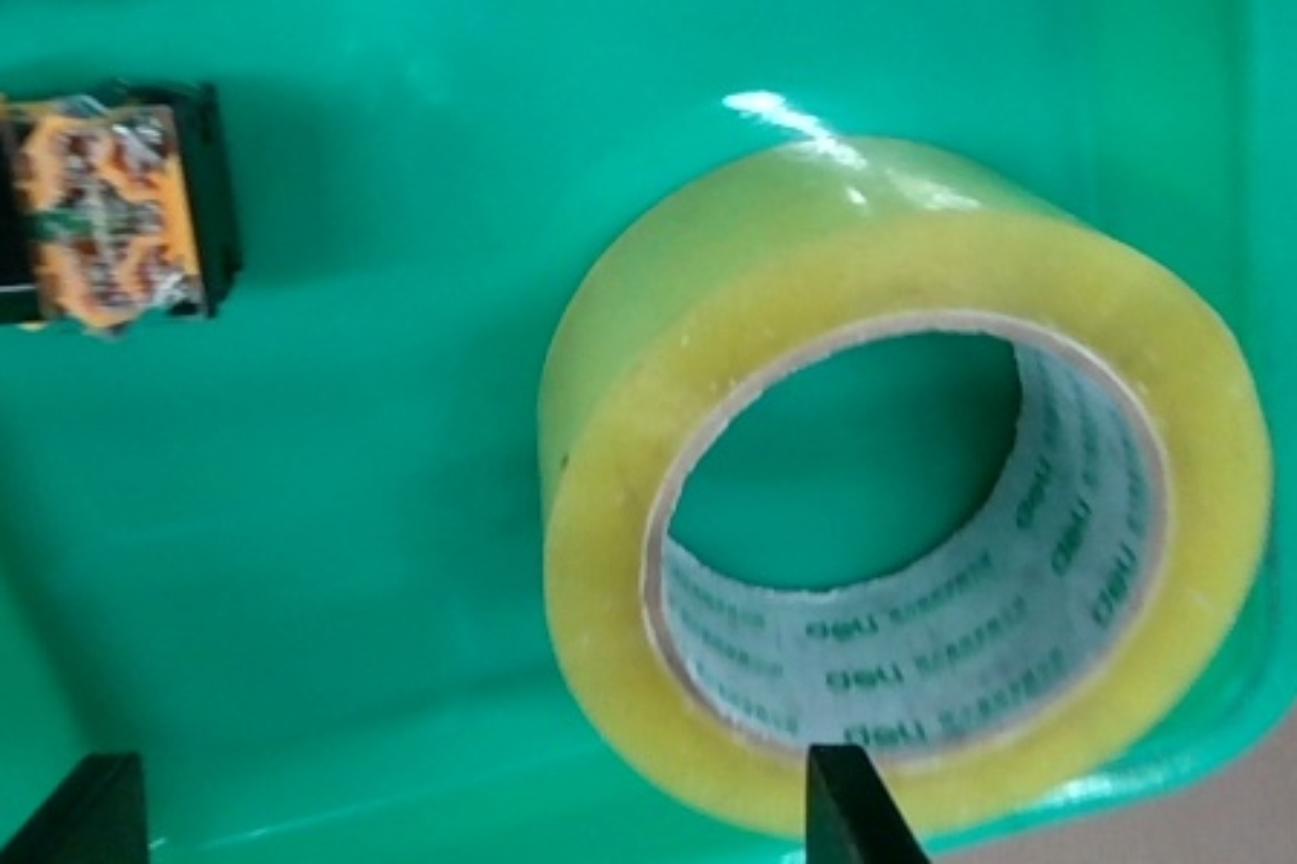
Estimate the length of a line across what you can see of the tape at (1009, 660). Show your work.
True size ≈ 11.1 cm
Edges: (544, 485), (1269, 485)
Apparent size = 1269 - 544 = 725 px
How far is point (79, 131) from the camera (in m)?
0.152
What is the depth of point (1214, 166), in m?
0.181
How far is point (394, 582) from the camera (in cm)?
21.4
